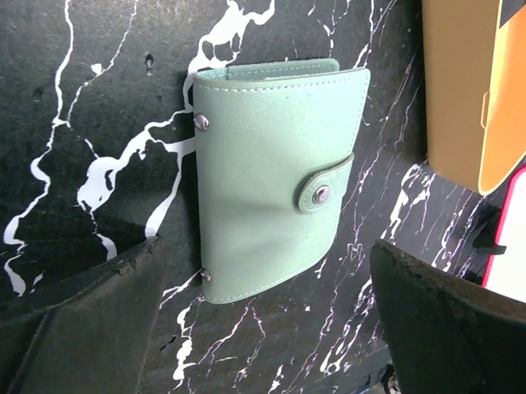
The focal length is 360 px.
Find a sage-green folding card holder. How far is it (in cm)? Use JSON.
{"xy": [277, 110], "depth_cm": 12.9}
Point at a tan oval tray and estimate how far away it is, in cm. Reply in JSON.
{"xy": [512, 57], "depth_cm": 25.9}
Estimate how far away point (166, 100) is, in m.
0.124
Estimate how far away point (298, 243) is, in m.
0.177
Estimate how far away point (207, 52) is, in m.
0.126
